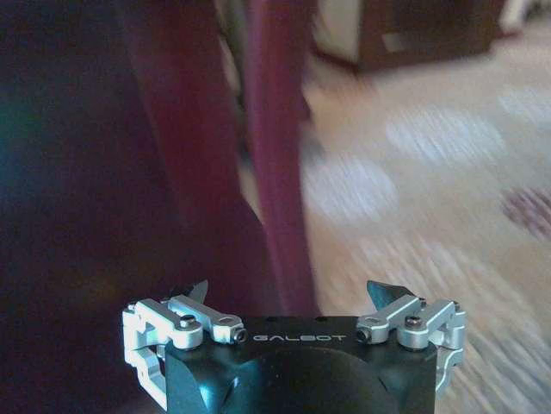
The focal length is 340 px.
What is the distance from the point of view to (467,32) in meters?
1.578

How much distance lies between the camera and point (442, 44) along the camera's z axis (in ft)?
5.148

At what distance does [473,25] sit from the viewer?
157.1cm

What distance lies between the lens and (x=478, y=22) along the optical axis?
1.569 metres
